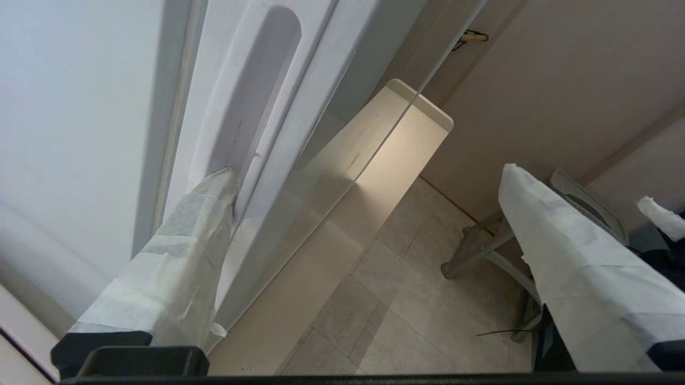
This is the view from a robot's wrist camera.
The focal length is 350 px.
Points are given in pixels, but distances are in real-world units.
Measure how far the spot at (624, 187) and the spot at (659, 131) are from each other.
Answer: approx. 0.27 meters
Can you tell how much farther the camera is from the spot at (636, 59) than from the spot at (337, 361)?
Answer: approx. 0.20 meters
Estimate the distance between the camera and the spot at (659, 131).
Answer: approx. 1.48 meters
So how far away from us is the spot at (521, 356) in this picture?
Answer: approx. 1.75 meters
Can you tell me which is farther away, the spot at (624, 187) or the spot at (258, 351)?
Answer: the spot at (624, 187)
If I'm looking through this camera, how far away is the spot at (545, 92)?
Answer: approx. 1.66 meters
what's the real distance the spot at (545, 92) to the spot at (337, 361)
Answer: approx. 1.53 meters
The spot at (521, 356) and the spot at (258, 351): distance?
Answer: approx. 1.85 meters
